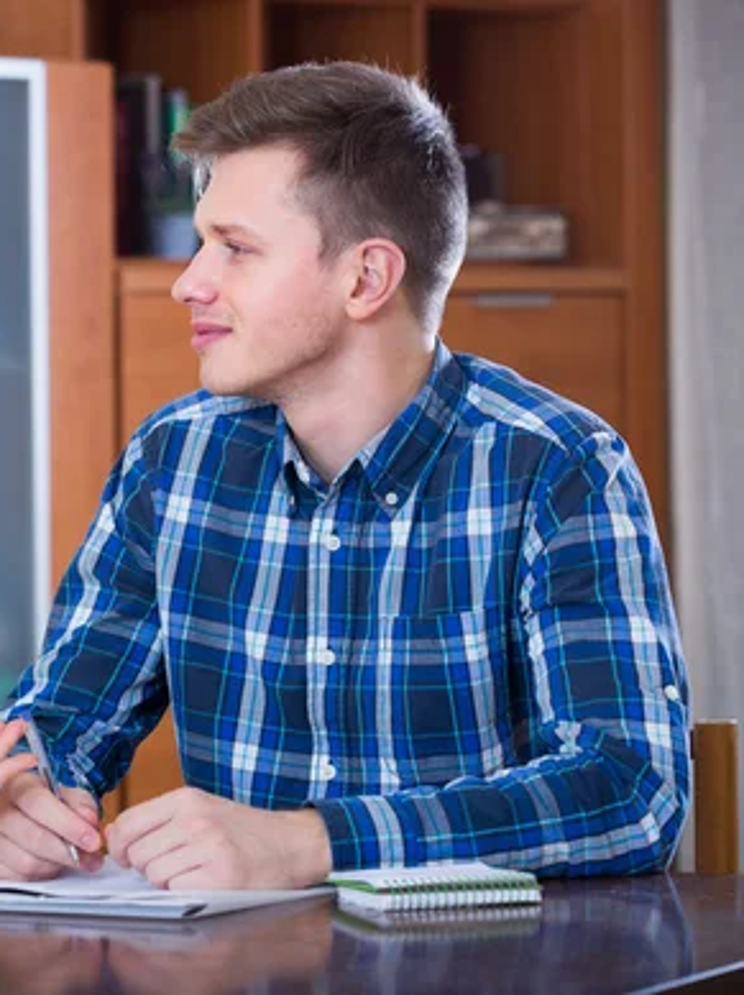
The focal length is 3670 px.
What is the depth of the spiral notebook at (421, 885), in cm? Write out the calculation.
Endpoints: (336, 893), (537, 881)
Physical size ~ 11.9 cm
Size in pixels = sqrt((537 - 336)**2 + (893 - 881)**2) = 201 px
Depth = focal length * physical size / size in pixels = 3670 * 11.9 / 201 = 217.3 cm
